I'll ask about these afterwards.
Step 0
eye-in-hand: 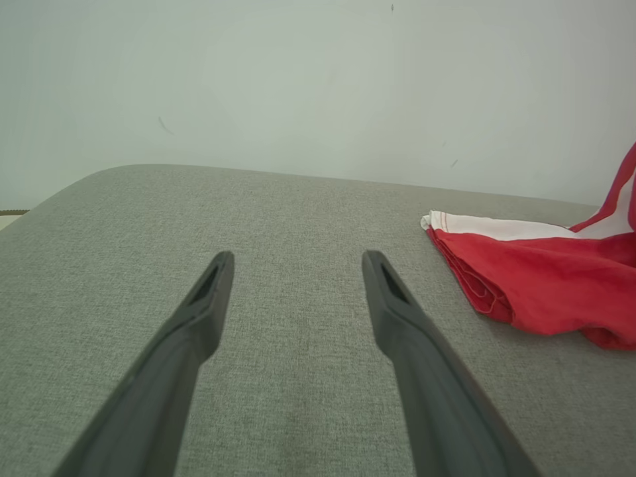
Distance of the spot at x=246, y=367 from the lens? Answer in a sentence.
That's 191 mm.
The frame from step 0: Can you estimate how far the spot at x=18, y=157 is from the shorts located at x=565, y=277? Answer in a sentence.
It's about 881 mm.
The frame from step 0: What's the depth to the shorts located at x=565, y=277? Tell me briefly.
262 mm, roughly.
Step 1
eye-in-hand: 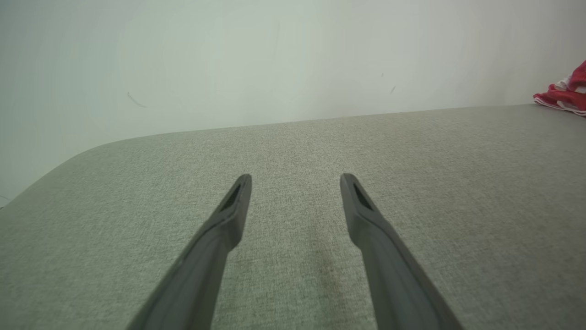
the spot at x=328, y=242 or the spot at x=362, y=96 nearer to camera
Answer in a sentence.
That would be the spot at x=328, y=242.
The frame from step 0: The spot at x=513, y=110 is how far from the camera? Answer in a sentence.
The depth is 596 mm.
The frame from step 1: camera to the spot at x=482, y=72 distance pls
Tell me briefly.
Approximately 516 mm.
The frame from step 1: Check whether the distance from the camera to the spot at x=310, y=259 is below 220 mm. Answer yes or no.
Yes.
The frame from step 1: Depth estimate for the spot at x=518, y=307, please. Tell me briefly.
Close to 106 mm.
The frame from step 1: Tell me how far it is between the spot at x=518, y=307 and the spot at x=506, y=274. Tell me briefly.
Best guess: 18 mm.
